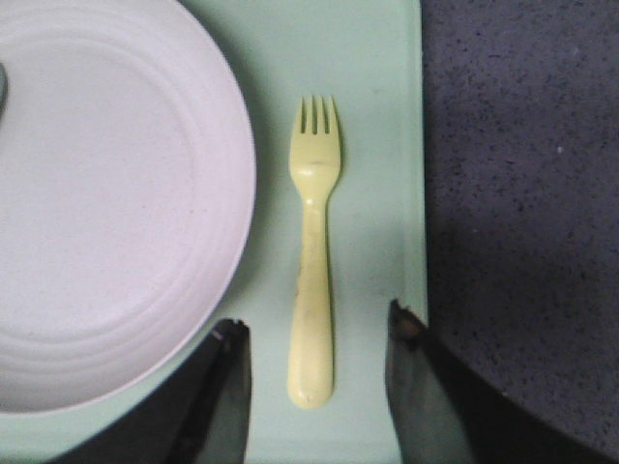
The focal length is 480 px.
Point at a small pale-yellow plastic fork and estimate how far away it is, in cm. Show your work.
Position in the image: (314, 144)
Opposite edges: (312, 407), (315, 99)
Apparent size = sqrt((315 - 312)^2 + (407 - 99)^2) = 308 px
True size: about 15.6 cm
Depth = focal length * true size / apparent size = 480 * 15.6 / 308 = 24.3 cm
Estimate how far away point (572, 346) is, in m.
0.229
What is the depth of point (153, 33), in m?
0.253
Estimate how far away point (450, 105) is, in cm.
24.8
